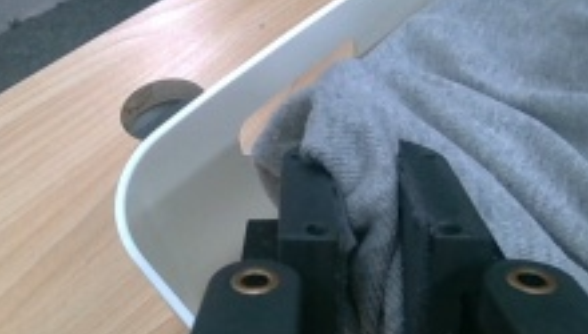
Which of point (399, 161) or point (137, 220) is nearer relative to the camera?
point (399, 161)

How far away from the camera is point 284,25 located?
1.225 ft

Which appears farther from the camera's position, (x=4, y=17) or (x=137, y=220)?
(x=4, y=17)

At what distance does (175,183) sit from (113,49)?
0.20 meters

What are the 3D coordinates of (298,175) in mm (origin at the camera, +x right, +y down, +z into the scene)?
(1, 1, 102)

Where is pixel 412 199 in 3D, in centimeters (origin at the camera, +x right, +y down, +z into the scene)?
(1.8, 0.5, 8.9)

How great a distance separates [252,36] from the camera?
1.206 ft

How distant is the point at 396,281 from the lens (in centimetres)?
9.3

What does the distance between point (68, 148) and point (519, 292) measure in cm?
28.7

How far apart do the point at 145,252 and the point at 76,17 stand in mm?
1338

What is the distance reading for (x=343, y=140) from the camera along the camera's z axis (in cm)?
10.8

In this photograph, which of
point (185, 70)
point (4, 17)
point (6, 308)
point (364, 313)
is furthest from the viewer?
point (4, 17)

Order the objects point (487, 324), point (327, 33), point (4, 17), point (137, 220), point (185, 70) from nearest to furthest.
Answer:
point (487, 324) → point (137, 220) → point (327, 33) → point (185, 70) → point (4, 17)

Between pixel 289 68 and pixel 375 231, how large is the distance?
0.14 meters

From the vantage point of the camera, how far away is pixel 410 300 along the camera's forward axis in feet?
0.29

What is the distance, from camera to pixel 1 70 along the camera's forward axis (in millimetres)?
1249

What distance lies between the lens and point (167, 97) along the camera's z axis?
1.104 feet

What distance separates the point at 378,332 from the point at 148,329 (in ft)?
0.57

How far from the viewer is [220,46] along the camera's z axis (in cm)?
36.2

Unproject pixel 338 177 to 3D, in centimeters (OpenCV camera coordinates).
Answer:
(0.8, 0.2, 10.0)

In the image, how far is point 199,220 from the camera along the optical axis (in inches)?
8.75

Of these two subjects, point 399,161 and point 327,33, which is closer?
point 399,161

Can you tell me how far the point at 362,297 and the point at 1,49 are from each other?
1403mm
